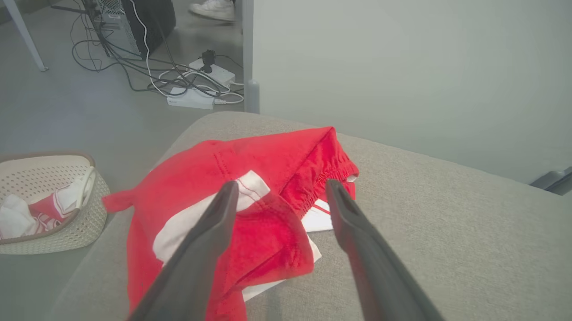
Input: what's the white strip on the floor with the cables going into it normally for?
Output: It's a power strip, used to plug several devices into one outlet.
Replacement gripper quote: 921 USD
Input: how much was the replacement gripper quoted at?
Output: The replacement gripper was quoted at 921 USD.
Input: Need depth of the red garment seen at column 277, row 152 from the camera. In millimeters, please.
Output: 227
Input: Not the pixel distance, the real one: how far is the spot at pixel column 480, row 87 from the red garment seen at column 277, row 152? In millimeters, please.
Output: 574
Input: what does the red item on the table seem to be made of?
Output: It seems to be made of soft fabric.
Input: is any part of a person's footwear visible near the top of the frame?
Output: Yes, a light-colored shoe is visible near the top.
